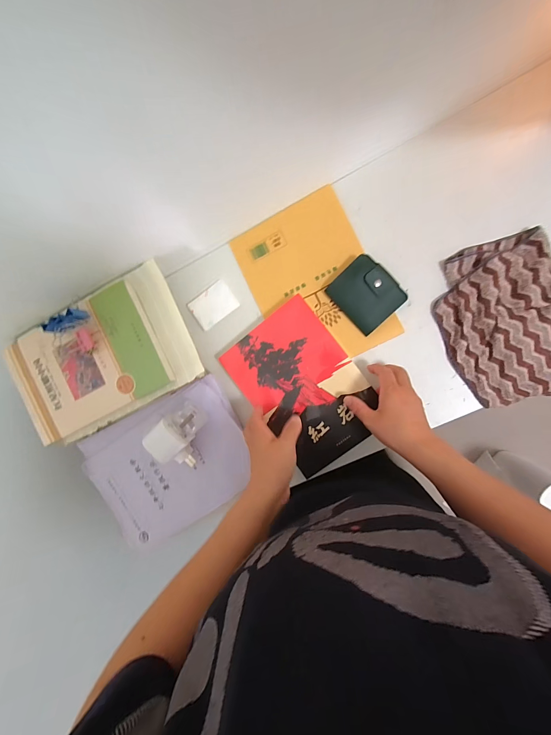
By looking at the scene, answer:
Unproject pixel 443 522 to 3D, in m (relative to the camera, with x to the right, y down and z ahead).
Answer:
(0.119, 0.110, 0.213)

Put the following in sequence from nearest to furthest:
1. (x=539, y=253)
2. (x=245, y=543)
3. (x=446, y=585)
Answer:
(x=446, y=585), (x=245, y=543), (x=539, y=253)

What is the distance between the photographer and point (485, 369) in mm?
428

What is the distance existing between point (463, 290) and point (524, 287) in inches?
2.92

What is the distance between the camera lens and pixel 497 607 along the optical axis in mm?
156

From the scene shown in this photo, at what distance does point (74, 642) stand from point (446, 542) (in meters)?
0.413

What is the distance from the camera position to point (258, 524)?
306 mm

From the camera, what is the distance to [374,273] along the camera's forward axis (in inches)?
17.11

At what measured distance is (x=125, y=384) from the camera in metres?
0.430

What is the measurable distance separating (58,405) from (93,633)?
0.966 feet

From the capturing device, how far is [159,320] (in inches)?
17.43

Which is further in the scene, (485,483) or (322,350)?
(322,350)

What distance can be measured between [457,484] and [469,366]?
19.5 cm

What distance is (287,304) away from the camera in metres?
0.448

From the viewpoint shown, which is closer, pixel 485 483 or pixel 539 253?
pixel 485 483

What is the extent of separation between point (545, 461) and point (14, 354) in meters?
1.115

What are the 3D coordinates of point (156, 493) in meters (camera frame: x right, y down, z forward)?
(-0.193, 0.203, 0.485)

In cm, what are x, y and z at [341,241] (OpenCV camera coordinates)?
(10.1, -19.3, 46.1)

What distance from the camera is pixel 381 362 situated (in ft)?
1.487

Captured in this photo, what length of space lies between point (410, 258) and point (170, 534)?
568 millimetres

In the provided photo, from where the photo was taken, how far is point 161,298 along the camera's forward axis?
17.31 inches

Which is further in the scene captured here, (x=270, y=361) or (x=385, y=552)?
(x=270, y=361)

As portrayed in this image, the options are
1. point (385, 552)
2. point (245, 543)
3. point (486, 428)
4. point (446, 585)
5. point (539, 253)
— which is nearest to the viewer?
point (446, 585)
